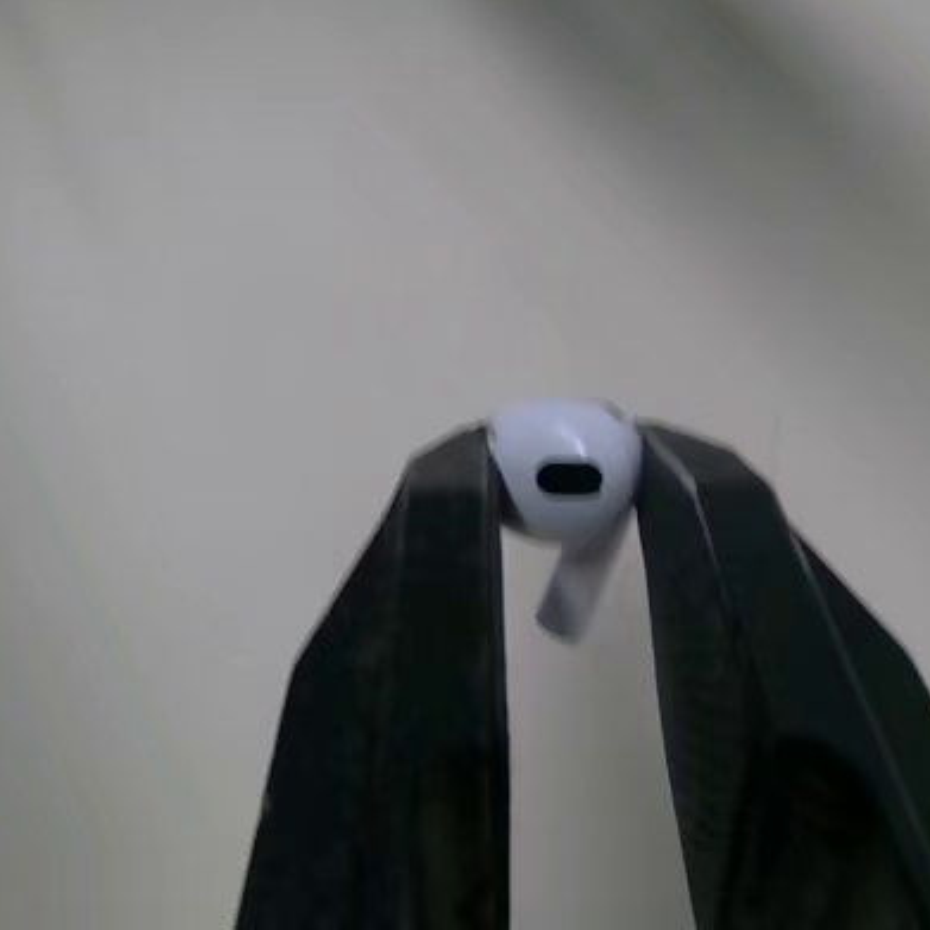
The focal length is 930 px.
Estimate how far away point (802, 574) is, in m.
0.070
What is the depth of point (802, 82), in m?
0.207
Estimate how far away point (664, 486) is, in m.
0.085
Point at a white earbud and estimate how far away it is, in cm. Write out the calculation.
Location: (567, 455)
Edge pixels: (520, 529), (634, 497)
Apparent size = √((634 - 520)² + (529 - 497)²) = 118 px
Actual size ≈ 1.2 cm
Distance from the camera = focal length · actual size / apparent size = 930 · 1.2 / 118 = 9.5 cm
